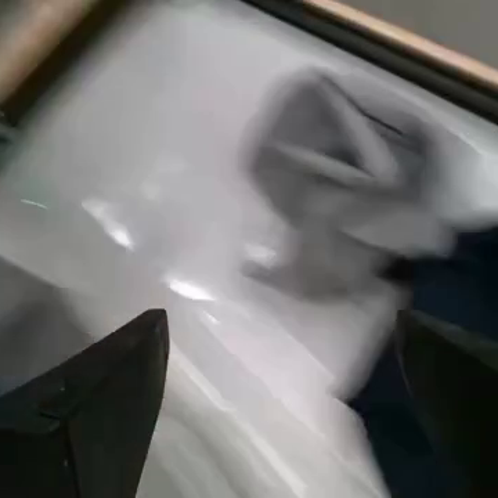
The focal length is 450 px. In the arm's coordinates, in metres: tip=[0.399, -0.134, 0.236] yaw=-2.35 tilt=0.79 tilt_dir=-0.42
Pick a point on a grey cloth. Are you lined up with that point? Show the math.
Grey cloth: at (345, 163)
Spot straight below the gripper: (366, 387)
Gap right in the image: about 0.004 m
Gap up in the image: about 0.147 m
Image right, in the arm's axes = (cos(yaw), sin(yaw)) = (cos(-2.35), sin(-2.35)) = (-0.703, -0.711)
Image up, in the arm's axes = (-sin(yaw), cos(yaw)) = (0.711, -0.703)
Move = gap right * image right + gap up * image up = 0.004 * (-0.703, -0.711) + 0.147 * (0.711, -0.703) = (0.102, -0.106) m
Goal = tip + move = (0.399, -0.134) + (0.102, -0.106) = (0.501, -0.240) m
Distance to move = sqrt(0.102^2 + (-0.106)^2) = 0.147 m
Lined up (within 0.02 m)? 0.147 >= 0.02, so no
